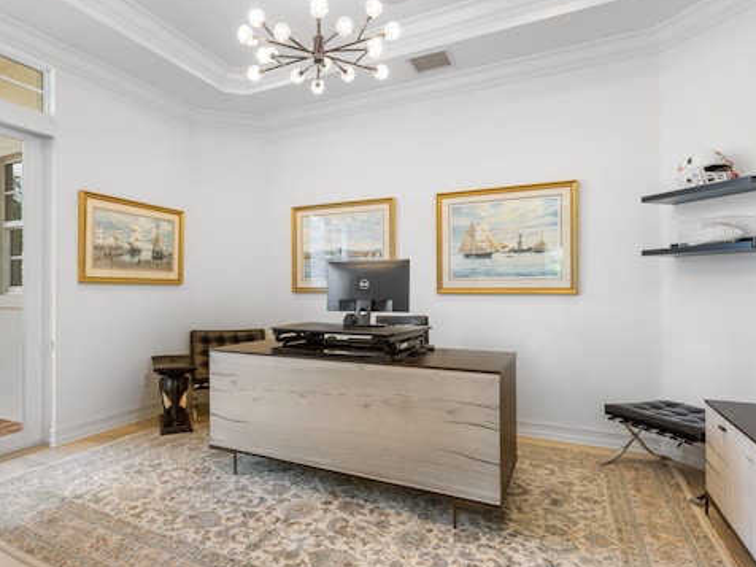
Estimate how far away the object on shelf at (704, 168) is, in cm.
297.5
